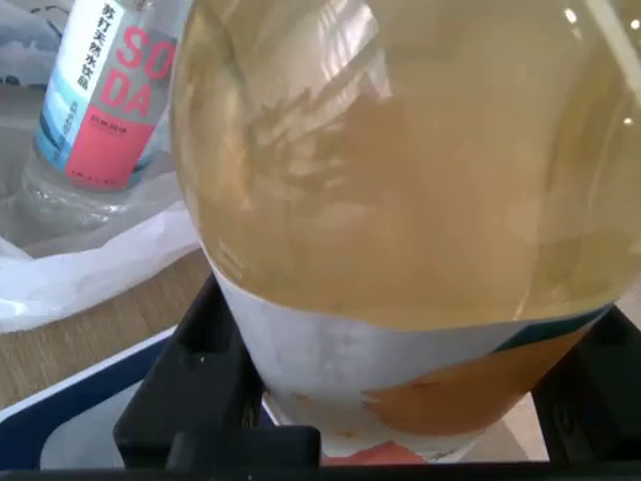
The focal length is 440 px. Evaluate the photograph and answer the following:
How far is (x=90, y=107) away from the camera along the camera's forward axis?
0.207 meters

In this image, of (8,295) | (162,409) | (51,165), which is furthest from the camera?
(51,165)

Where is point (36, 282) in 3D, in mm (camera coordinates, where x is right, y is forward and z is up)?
(-109, 174, -16)

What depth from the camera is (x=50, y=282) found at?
0.578ft

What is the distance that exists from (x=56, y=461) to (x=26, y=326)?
5.8cm

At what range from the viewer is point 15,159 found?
0.259 metres

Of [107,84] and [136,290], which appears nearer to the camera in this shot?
[107,84]

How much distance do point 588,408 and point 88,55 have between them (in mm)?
218

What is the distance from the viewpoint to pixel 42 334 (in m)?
0.228

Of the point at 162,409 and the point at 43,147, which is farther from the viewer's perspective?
the point at 43,147

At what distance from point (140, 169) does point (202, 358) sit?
18.5cm

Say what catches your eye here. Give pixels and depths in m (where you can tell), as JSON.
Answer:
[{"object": "yellow bottle", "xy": [441, 214]}, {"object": "scanner", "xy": [67, 421], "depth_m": 0.166}]

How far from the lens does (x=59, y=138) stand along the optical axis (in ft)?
0.716

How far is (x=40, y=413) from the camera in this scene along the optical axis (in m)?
0.163

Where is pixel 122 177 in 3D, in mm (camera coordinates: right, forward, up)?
(-104, 236, 34)

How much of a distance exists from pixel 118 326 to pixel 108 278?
6.6cm

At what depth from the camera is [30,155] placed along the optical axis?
0.243m

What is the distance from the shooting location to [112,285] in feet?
0.650
